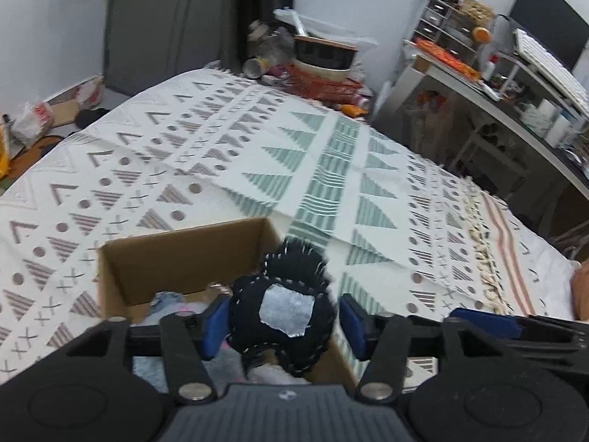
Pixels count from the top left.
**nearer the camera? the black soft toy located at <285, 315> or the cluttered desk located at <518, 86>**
the black soft toy

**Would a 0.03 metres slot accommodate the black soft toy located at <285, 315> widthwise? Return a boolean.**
false

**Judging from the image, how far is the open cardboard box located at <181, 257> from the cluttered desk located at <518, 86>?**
about 1.064 metres

